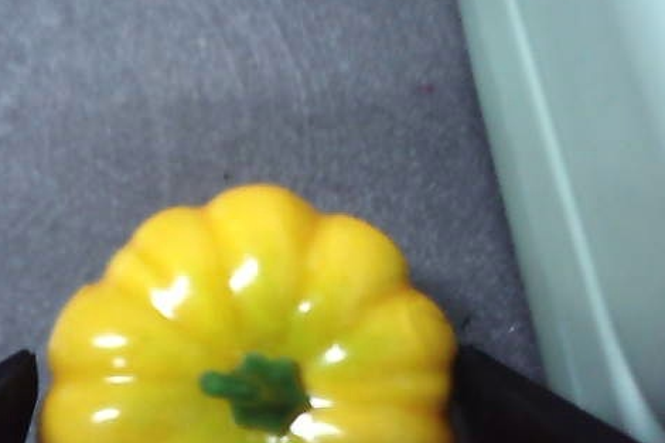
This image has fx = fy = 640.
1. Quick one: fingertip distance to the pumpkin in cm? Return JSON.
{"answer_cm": 1.9}
